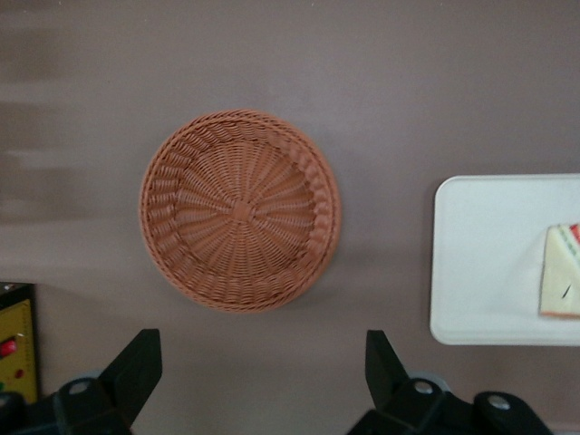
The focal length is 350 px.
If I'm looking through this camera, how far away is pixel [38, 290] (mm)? 596 mm
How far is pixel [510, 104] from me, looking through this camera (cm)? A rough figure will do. 51 cm
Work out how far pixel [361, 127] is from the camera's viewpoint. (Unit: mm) 530 mm
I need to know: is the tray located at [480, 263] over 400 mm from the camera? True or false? true
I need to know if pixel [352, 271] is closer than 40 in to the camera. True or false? true
